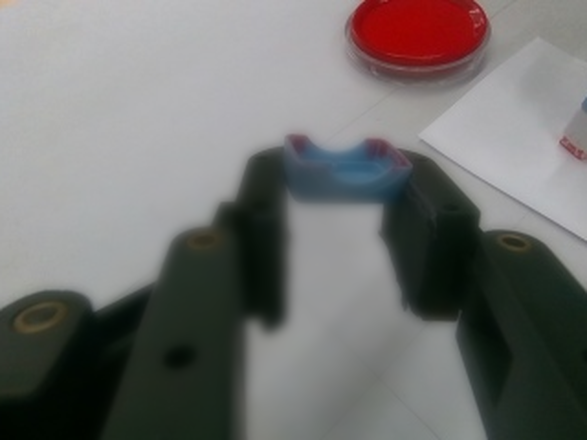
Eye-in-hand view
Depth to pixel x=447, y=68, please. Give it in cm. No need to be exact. 20 centimetres from the camera.
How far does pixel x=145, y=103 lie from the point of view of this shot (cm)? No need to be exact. About 23 centimetres from the camera.
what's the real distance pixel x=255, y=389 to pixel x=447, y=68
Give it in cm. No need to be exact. About 18 centimetres, straight-line.
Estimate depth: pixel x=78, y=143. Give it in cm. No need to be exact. 22 centimetres or so.
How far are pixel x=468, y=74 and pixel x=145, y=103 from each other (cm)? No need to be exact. Around 18 centimetres.
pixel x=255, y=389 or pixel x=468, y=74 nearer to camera Pixel x=255, y=389 is nearer.
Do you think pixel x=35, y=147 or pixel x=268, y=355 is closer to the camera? Pixel x=268, y=355 is nearer the lens.
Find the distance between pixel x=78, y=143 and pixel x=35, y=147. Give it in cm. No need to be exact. Roughly 2 centimetres.
